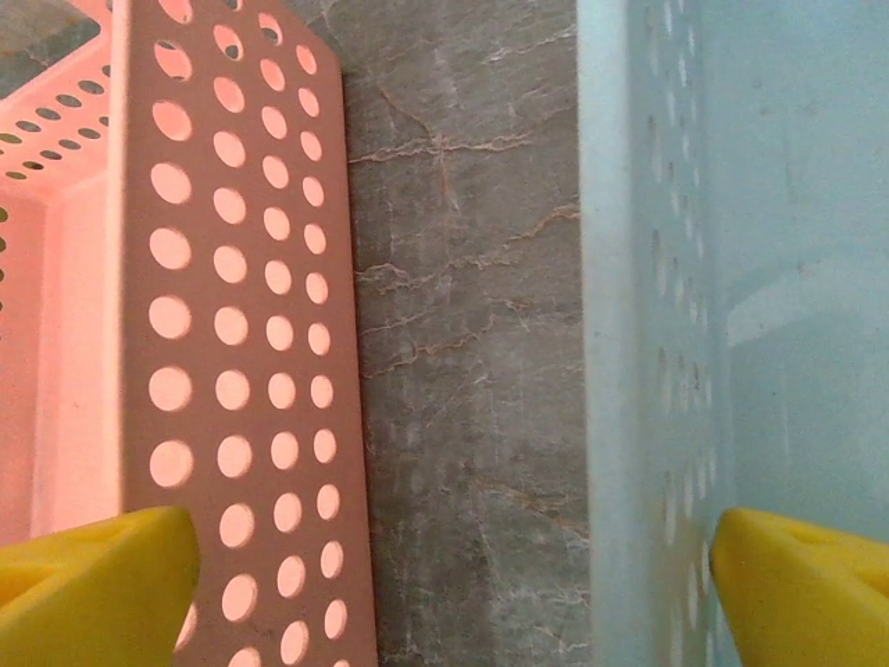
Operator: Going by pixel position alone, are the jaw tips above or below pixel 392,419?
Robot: below
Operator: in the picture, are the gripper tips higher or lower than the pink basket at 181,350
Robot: lower
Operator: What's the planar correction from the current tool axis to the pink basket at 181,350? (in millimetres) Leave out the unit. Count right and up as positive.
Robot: (-56, 20)
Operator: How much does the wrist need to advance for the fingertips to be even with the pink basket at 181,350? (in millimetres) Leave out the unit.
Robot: 30
